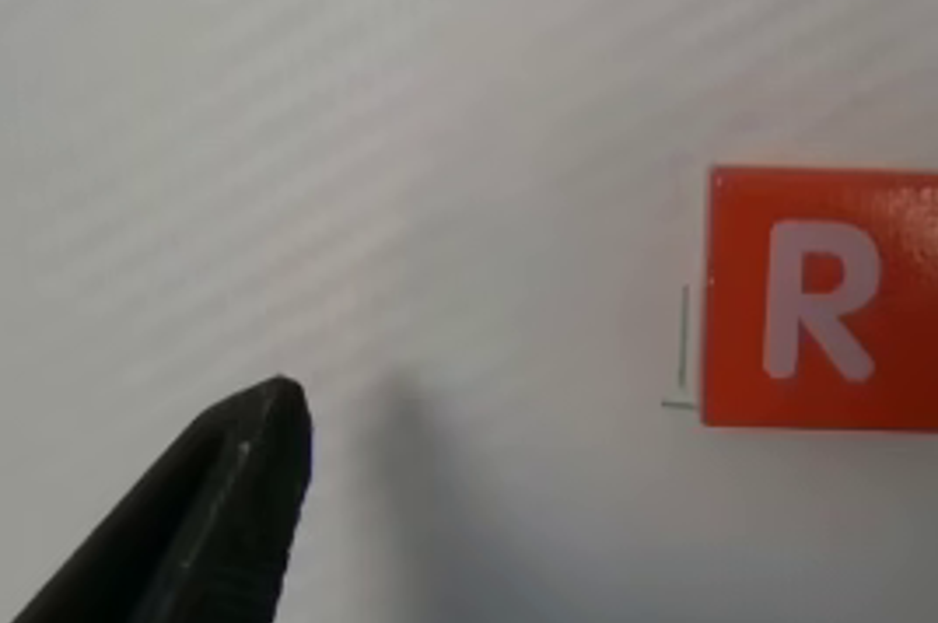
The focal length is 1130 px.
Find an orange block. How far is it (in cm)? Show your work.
Position in the image: (841, 246)
Edge pixels: (835, 429), (844, 174)
Apparent size = √((844 − 835)² + (429 − 174)²) = 255 px
Real size ≈ 2.9 cm
Depth = focal length × real size ÷ apparent size = 1130 × 2.9 ÷ 255 = 12.9 cm
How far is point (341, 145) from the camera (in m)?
0.137
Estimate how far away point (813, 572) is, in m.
0.152
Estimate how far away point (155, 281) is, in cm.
14.2
